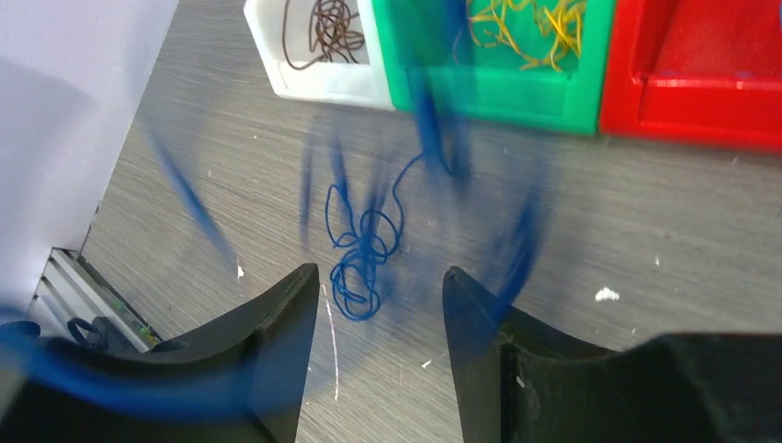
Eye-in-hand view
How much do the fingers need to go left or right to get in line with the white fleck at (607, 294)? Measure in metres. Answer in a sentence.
In the left-right direction, the white fleck at (607, 294) is displaced from the claw by 0.112 meters to the right.

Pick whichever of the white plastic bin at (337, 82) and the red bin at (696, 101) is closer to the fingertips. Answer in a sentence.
Between the white plastic bin at (337, 82) and the red bin at (696, 101), the end effector is closest to the red bin.

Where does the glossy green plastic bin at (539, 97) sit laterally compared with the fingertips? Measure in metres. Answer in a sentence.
The lateral offset of the glossy green plastic bin at (539, 97) from the gripper fingertips is 0.079 meters to the right.

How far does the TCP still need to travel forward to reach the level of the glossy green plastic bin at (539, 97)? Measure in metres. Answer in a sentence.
Moving straight along its axis, the tool tip reaches the level of the glossy green plastic bin at (539, 97) after 0.092 meters.

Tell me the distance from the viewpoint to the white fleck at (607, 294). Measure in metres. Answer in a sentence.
The estimated depth of the white fleck at (607, 294) from the camera is 0.196 meters.

